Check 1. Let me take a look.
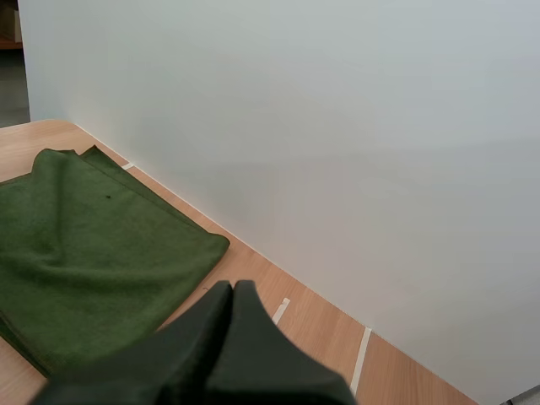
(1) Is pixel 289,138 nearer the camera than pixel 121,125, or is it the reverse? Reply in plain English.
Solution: Between pixel 289,138 and pixel 121,125, the one closer to the camera is pixel 289,138.
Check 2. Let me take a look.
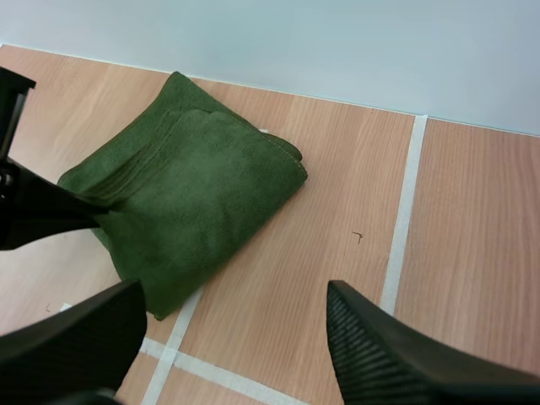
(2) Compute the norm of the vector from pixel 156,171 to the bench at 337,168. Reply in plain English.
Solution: The real-world distance between pixel 156,171 and the bench at 337,168 is approximately 19.0 centimeters.
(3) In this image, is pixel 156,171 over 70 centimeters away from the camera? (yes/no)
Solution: no
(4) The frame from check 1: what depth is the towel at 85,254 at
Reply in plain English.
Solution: The picture puts the towel at 85,254 at a depth of 51.5 centimeters.
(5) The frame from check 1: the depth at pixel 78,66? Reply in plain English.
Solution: The picture puts pixel 78,66 at a depth of 67.4 centimeters.
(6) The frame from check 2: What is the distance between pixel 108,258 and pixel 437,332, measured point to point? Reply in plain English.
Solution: A straight line from pixel 108,258 to pixel 437,332 would be 30.6 centimeters long.
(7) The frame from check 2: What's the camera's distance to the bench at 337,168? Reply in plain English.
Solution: The camera sees the bench at 337,168 at a depth of 33.7 centimeters.
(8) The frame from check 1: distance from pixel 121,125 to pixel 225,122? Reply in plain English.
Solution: As the crow flies, pixel 121,125 to pixel 225,122 is 26.7 centimeters.
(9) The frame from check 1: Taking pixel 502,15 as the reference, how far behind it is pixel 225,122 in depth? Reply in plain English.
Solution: From the camera, pixel 225,122 is more distant than pixel 502,15 by 21.6 centimeters.
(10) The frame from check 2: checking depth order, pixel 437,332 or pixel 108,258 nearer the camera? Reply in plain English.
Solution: Checking pixel 437,332 against pixel 108,258, the one with less depth is pixel 437,332.
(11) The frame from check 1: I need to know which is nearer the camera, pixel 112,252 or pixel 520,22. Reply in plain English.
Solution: For pixel 112,252 versus pixel 520,22, closer to the camera is pixel 520,22.
